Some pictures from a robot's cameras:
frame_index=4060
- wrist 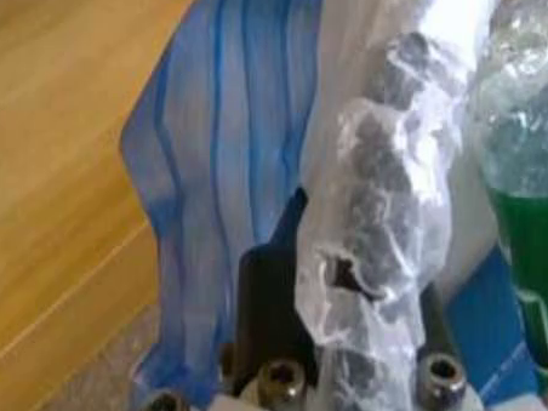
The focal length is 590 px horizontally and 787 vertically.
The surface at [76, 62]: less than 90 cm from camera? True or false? true
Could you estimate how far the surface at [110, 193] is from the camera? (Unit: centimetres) about 39.5 cm
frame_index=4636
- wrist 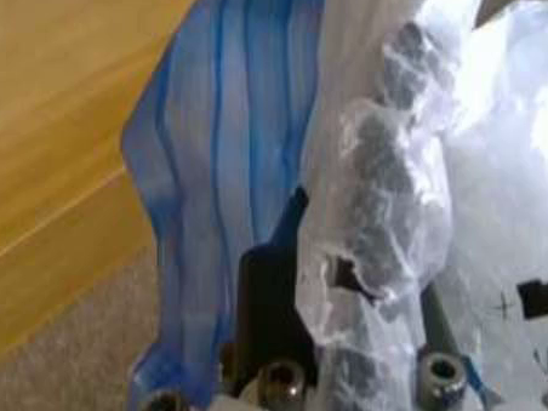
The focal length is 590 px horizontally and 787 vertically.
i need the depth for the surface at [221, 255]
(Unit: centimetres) about 16.6 cm
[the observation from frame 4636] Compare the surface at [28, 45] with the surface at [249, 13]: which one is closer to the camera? the surface at [249, 13]
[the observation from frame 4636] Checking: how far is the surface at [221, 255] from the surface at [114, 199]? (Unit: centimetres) about 23.7 cm
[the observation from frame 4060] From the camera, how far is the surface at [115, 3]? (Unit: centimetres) about 47.2 cm
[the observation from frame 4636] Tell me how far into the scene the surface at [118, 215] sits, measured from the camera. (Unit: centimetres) about 39.5 cm
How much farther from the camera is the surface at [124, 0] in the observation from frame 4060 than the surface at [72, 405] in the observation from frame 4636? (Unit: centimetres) 10.5 cm
